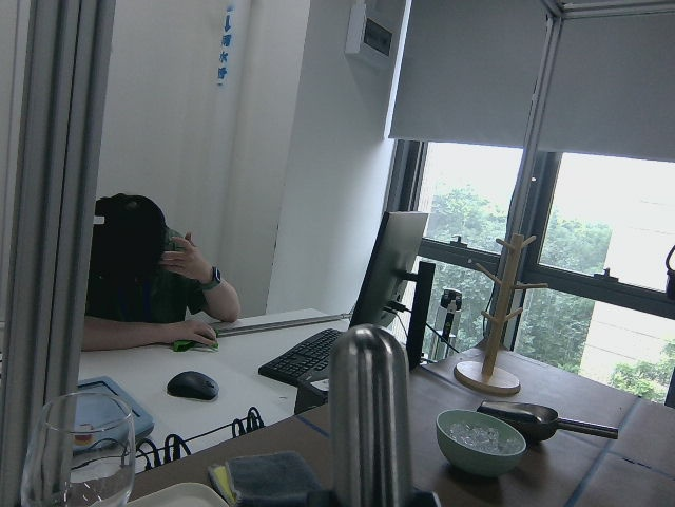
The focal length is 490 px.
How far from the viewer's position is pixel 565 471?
0.775 m

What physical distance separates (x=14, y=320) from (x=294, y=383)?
784 mm

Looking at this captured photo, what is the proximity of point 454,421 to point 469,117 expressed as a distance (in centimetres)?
218.0

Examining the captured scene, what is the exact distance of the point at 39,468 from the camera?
0.342 m

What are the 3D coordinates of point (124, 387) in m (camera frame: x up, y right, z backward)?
(-0.274, -0.447, -1.029)

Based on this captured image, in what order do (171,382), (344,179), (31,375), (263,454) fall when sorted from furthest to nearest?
(344,179) → (171,382) → (263,454) → (31,375)

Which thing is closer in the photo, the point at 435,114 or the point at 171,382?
the point at 171,382

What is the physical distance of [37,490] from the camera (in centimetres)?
34.1

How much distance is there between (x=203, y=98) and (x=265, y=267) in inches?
36.83

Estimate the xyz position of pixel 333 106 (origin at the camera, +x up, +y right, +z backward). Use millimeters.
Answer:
(767, -22, -2507)

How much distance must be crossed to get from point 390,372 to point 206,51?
2.666 meters

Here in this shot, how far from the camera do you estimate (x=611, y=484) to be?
75.8 centimetres

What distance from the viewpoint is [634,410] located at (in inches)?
42.83

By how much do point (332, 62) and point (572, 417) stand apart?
6.553 feet

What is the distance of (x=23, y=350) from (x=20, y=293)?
2.14 inches

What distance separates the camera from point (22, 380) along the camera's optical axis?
0.462 metres

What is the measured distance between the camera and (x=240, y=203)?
2498 mm

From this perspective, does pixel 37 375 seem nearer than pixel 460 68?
Yes

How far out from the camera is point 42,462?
342mm

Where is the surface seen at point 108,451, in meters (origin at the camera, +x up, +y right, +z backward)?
(-0.143, -0.169, -0.359)

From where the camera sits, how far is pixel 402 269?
1247mm

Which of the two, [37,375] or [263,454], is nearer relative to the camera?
[37,375]

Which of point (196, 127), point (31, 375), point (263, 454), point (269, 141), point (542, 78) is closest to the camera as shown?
point (31, 375)
